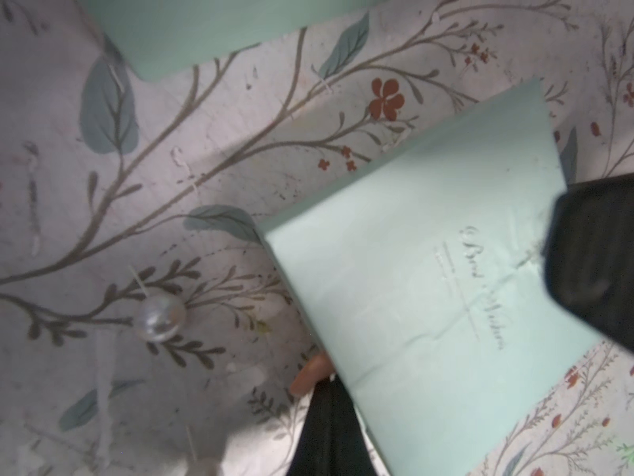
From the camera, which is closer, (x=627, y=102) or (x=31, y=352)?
(x=31, y=352)

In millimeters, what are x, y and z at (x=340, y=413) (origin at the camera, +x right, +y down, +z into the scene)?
(7, 47, 76)

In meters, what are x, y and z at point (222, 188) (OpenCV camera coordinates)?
(-0.031, -0.015, 0.089)

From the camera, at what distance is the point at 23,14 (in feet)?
0.24

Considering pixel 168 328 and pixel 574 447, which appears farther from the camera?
pixel 574 447

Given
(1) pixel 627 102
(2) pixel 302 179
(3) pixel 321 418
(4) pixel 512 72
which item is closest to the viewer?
(3) pixel 321 418

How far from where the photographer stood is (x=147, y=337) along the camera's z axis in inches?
3.41

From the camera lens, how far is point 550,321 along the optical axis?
0.10 m

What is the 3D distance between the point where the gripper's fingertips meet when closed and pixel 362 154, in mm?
81

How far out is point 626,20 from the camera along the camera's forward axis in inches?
5.22

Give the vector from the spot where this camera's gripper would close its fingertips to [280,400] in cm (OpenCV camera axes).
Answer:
(-1.8, 0.6, 0.5)

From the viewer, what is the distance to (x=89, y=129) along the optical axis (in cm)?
7.8

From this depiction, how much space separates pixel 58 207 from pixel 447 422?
13.0 centimetres

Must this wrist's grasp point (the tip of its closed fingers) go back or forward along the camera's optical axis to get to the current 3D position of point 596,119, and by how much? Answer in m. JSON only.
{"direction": "forward", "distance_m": 0.038}

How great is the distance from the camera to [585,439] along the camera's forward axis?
15.4 centimetres

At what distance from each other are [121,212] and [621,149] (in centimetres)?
23.8

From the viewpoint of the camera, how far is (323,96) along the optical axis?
9.5 cm

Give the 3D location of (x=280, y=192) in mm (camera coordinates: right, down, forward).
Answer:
(-12, -15, 94)

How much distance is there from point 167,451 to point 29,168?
9.0 centimetres

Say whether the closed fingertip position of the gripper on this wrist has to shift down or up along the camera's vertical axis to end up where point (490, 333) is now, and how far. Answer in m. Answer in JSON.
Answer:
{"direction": "up", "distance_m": 0.020}

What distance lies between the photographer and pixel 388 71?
0.329ft

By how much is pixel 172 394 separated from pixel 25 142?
0.08 m

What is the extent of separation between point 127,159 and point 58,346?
0.06 meters

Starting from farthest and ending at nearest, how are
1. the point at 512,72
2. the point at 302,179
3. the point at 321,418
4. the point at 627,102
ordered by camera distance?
1. the point at 627,102
2. the point at 512,72
3. the point at 302,179
4. the point at 321,418

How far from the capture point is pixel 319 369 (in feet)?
0.29

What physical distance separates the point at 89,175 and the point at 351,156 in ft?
0.27

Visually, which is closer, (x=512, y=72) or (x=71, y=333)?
(x=71, y=333)
